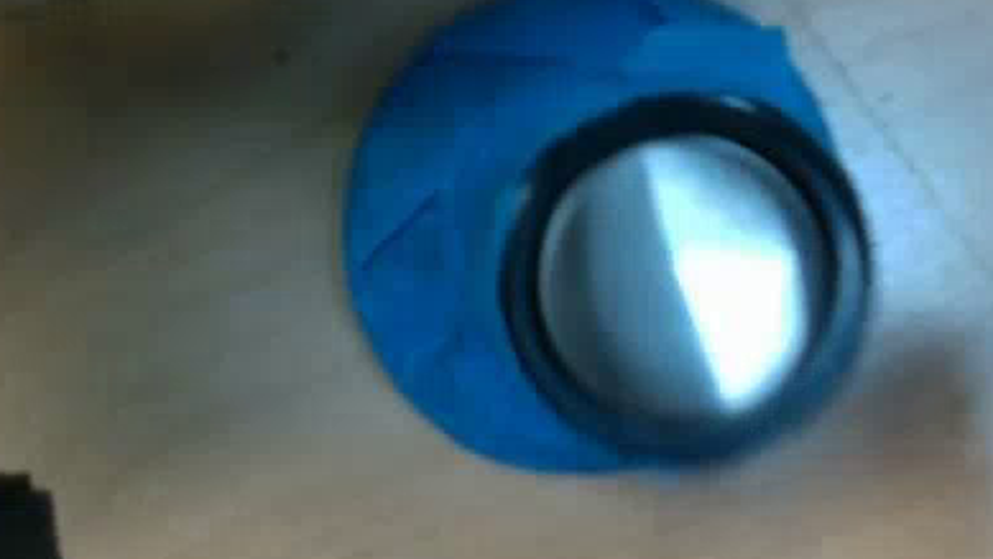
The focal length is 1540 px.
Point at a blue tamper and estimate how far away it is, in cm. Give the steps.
Location: (470, 233)
Opposite edges: (490, 1), (702, 465)
Apparent size = √((702 − 490)² + (465 − 1)²) = 510 px
True size ≈ 5.1 cm
Depth = focal length × true size / apparent size = 1540 × 5.1 / 510 = 15.4 cm
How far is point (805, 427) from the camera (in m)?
0.170
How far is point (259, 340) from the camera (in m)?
0.162
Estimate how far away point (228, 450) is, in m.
0.163
